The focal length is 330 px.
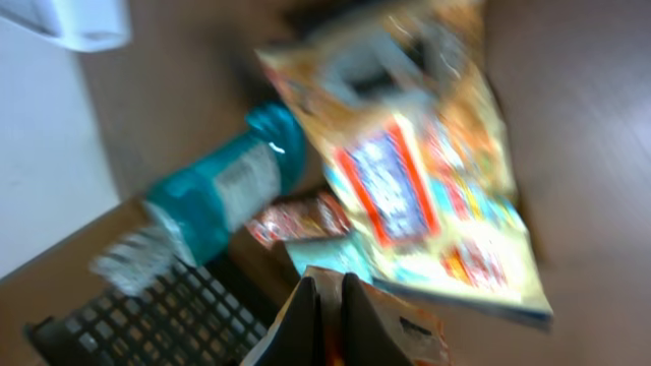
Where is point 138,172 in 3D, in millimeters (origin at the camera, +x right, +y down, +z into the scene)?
(-363, -18, 649)

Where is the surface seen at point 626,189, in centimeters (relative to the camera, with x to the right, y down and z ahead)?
(15.2, 0.4, 16.3)

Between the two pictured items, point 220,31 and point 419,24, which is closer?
point 419,24

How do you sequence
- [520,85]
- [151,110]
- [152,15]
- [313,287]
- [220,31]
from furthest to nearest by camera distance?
[151,110] → [152,15] → [220,31] → [520,85] → [313,287]

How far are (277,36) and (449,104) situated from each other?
0.143 metres

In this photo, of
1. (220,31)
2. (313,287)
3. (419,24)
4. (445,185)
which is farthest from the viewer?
(220,31)

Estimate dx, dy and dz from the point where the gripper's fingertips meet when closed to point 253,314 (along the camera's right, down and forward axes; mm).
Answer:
(-122, 202, 491)

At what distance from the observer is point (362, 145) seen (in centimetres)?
18.3

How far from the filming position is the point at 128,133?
552 millimetres

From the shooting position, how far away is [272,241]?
401 millimetres

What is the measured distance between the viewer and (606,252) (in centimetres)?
18.7

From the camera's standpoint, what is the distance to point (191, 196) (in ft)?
0.726

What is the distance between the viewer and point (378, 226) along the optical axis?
212mm

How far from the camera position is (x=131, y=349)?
480 mm

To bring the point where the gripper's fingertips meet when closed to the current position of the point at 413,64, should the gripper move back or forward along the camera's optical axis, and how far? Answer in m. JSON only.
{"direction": "forward", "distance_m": 0.051}

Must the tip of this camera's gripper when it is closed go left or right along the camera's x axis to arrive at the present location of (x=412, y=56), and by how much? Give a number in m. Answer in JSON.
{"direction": "right", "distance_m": 0.039}

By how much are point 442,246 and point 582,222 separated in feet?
0.252

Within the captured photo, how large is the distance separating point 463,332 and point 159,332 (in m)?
0.442

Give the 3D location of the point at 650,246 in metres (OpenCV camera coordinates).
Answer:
(0.172, 0.034, 0.172)

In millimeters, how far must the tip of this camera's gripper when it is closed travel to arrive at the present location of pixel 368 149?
107

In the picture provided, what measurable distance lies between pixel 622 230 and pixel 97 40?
461 mm

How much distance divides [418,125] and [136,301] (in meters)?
0.533

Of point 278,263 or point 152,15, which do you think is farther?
point 278,263

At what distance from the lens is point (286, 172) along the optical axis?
283 mm

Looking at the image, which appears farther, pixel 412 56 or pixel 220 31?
pixel 220 31

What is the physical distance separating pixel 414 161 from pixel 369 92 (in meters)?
0.049

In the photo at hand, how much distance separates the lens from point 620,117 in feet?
0.486
